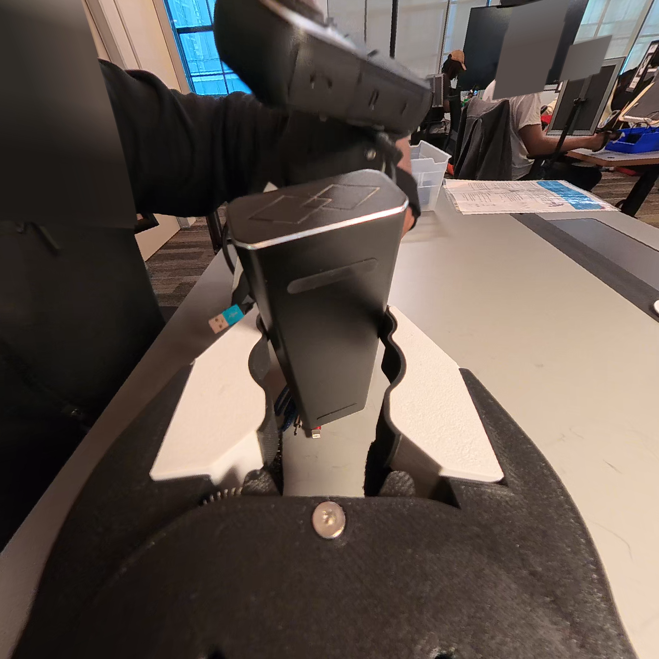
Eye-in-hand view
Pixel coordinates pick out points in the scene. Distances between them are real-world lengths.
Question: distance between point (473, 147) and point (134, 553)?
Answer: Point (473, 147) and point (134, 553) sit about 250.6 centimetres from each other.

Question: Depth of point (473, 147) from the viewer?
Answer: Point (473, 147) has a depth from the camera of 192.2 centimetres.

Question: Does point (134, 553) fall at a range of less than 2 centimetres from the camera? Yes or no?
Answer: No.

